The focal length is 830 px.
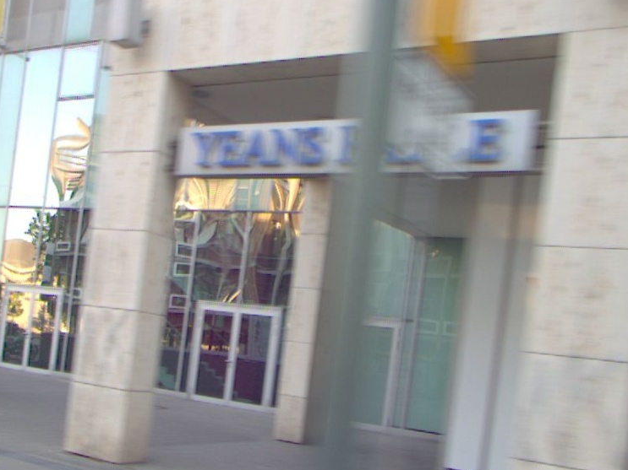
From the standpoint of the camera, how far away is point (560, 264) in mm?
7131

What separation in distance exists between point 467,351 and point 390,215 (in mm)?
8044

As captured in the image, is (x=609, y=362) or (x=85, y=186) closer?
(x=609, y=362)

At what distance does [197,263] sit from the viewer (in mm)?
20824

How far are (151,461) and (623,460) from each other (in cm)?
521

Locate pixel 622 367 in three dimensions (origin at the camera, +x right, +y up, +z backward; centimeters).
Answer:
(239, -102, -678)

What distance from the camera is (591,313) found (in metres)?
6.95

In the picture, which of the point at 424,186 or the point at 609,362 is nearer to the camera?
the point at 424,186

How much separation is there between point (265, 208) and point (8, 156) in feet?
30.4

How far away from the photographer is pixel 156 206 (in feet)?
30.3

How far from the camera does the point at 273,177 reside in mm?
8783

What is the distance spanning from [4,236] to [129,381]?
16827mm

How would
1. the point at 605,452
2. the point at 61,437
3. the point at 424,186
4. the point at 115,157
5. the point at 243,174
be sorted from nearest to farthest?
the point at 424,186 → the point at 605,452 → the point at 243,174 → the point at 115,157 → the point at 61,437

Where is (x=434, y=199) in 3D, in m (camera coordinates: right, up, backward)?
(0.44, 0.12, -3.28)

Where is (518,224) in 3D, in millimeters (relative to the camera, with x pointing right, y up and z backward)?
(2465, 99, -10727)

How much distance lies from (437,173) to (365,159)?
0.39 m

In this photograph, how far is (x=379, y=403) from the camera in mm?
2954

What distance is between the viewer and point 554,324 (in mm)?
7055

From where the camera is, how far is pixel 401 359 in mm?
3111

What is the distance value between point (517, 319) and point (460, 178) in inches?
293

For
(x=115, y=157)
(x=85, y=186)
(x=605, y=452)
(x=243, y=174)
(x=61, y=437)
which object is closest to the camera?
(x=605, y=452)

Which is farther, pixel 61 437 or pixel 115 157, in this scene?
pixel 61 437

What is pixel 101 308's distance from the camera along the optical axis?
9.26m
